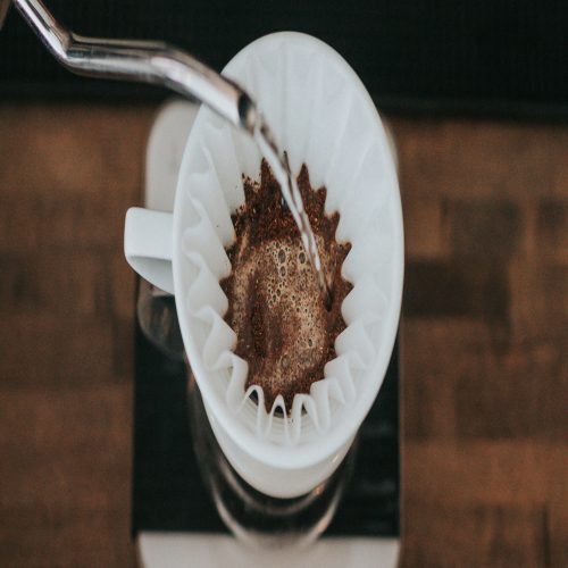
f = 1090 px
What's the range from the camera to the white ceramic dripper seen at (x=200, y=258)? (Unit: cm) It's about 27.7 cm away.
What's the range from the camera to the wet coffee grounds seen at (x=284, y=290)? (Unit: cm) It's about 32.3 cm away.
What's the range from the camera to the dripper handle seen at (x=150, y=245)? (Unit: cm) It's about 27.9 cm away.
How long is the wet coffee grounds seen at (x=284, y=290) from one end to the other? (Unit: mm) 73 mm or so.
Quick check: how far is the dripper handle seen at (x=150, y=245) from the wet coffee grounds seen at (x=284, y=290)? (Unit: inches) Estimated: 2.2 in.
